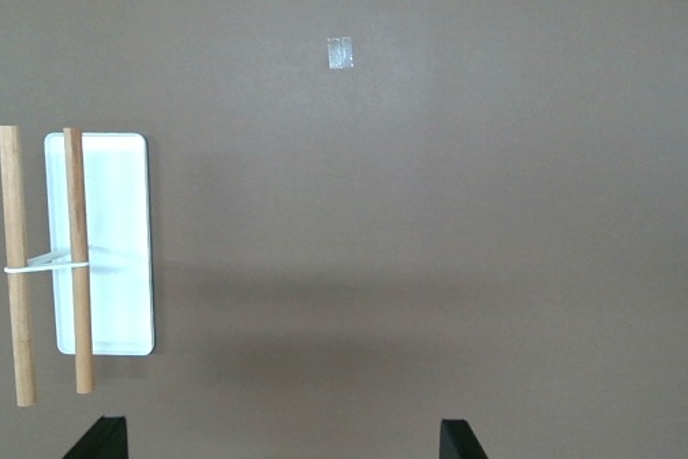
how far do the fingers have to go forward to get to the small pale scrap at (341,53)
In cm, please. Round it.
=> Approximately 39 centimeters.
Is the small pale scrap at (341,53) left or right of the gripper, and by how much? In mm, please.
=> From here, 32 millimeters right.
